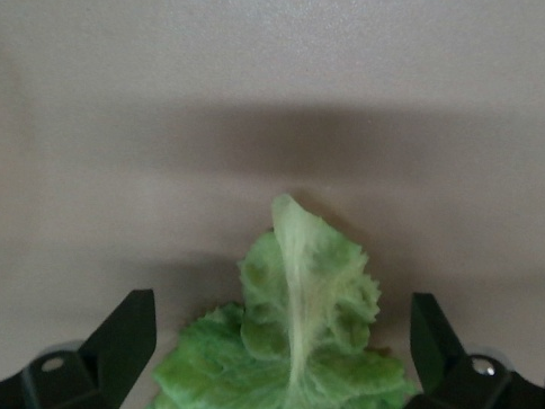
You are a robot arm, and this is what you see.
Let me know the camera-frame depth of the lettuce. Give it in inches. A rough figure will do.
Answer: Approximately 7 in
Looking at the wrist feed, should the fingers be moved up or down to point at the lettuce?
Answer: Down
